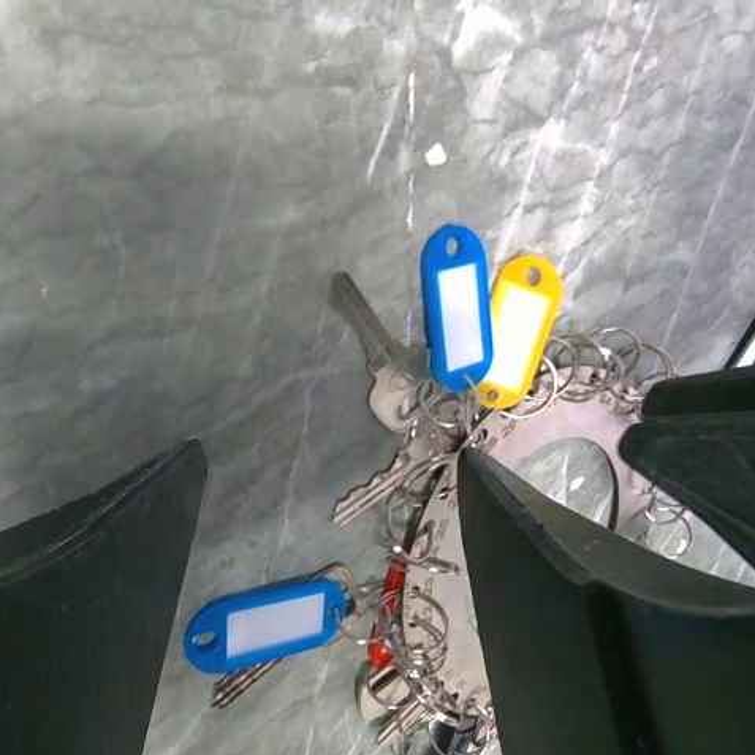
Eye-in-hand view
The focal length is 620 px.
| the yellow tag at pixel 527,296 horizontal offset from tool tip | 6.0 centimetres to the right |
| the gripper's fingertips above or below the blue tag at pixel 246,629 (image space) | above |
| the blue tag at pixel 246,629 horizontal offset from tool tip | 2.3 centimetres to the left |
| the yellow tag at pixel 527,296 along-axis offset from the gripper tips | 6.2 centimetres |
